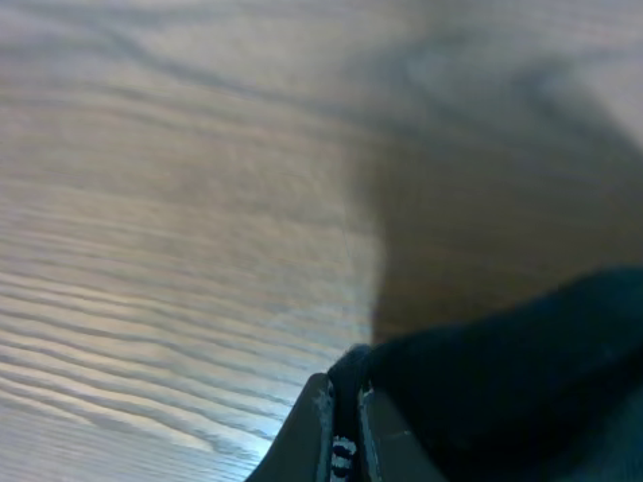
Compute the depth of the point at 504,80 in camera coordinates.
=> 10.4 in
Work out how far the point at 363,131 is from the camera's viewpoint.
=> 10.8 in
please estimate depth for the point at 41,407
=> 11.0 in
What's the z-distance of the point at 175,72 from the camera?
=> 11.7 in
